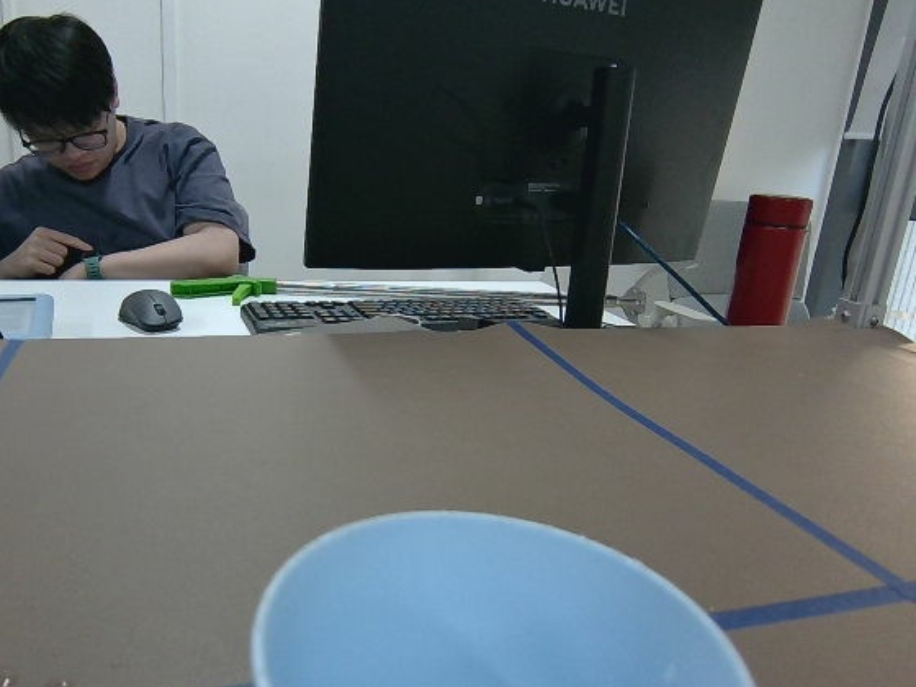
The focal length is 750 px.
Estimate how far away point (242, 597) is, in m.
0.285
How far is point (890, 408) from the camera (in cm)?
54.1
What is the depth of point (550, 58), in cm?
72.7
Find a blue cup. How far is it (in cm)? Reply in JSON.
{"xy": [427, 642], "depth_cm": 17.3}
